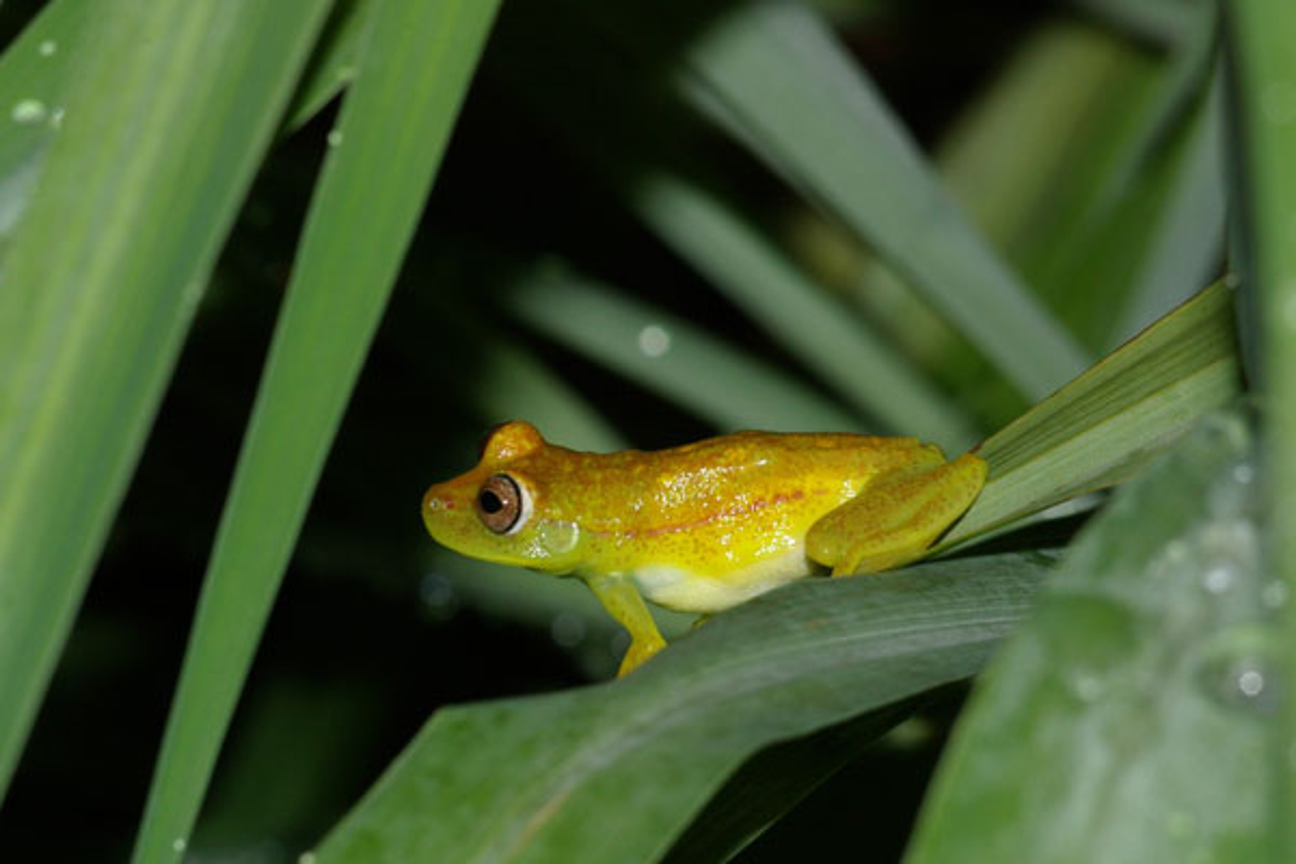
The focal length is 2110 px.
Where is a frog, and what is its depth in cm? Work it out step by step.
Location: (703, 517)
Edge pixels: (426, 525), (970, 504)
Size in the image = sqrt((970 - 426)^2 + (525 - 504)^2) = 544 px
Physical size: about 3.4 cm
Depth = focal length * physical size / size in the image = 2110 * 3.4 / 544 = 13.2 cm
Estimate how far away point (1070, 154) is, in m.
0.187
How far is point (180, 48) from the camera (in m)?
0.089
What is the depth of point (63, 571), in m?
0.085
